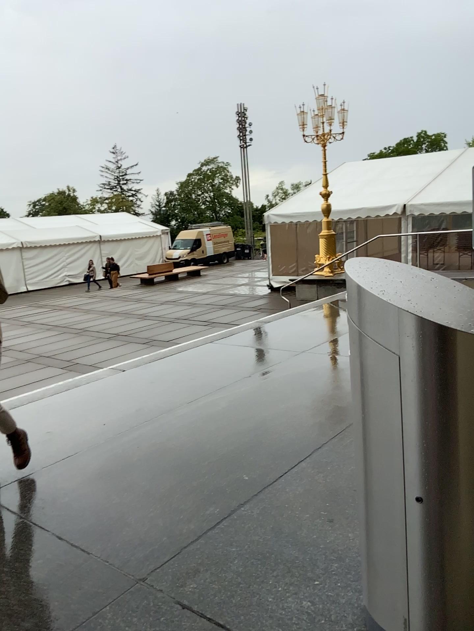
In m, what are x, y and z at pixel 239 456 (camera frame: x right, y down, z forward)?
(0.01, 0.89, 3.26)

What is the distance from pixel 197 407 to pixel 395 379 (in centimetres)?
279

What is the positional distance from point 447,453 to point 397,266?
0.65m

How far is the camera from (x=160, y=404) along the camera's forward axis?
416 cm

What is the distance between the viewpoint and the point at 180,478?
3.04 meters

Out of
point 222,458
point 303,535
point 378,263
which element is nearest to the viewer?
point 378,263

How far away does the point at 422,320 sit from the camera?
4.69 ft

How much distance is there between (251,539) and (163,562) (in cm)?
41

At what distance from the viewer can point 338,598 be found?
199cm

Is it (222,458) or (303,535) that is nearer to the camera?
(303,535)

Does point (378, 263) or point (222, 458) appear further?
point (222, 458)

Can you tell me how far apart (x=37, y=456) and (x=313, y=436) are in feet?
5.91

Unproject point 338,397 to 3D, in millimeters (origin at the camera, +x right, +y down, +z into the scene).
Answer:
(787, 654, 4121)

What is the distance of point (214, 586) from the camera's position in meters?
2.10

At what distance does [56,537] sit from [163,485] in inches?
24.8

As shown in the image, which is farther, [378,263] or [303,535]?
[303,535]

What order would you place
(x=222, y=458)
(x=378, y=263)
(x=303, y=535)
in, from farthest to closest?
(x=222, y=458), (x=303, y=535), (x=378, y=263)

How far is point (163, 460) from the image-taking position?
3.27 meters

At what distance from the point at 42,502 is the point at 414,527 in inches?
83.5

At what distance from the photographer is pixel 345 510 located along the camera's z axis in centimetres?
256

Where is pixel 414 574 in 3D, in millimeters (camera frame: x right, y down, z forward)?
(529, 782, 1572)

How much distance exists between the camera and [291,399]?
4152mm

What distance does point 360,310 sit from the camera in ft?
5.09
